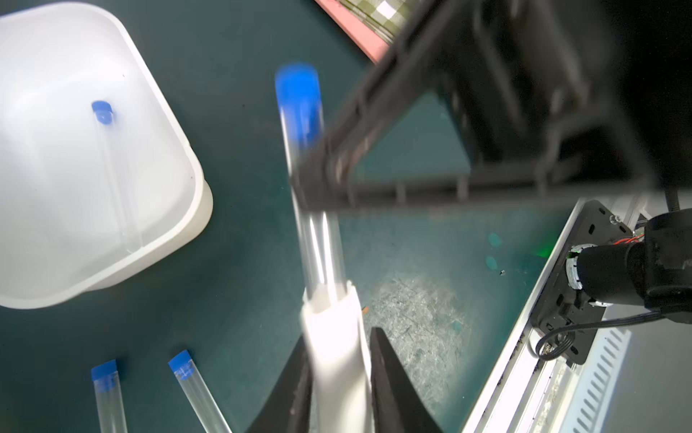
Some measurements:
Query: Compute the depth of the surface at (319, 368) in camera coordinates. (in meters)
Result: Around 0.073 meters
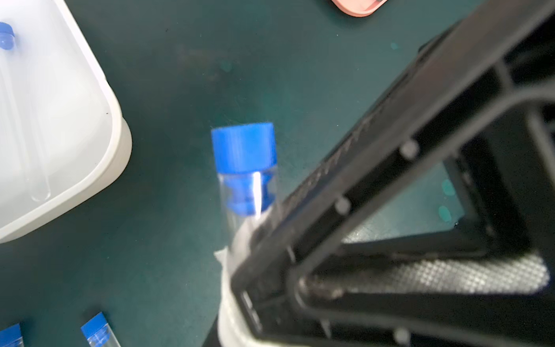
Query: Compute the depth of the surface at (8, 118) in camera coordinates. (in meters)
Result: Around 0.231 meters
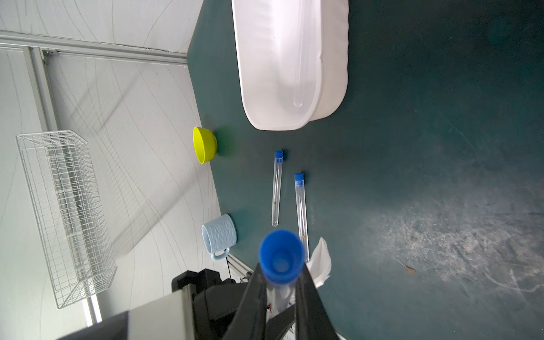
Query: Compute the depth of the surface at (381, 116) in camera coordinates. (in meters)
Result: Around 0.206 meters
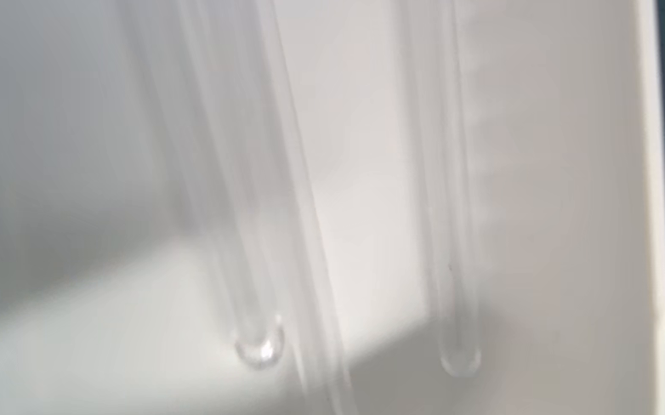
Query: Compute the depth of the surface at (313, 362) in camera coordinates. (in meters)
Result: Around 0.165 meters
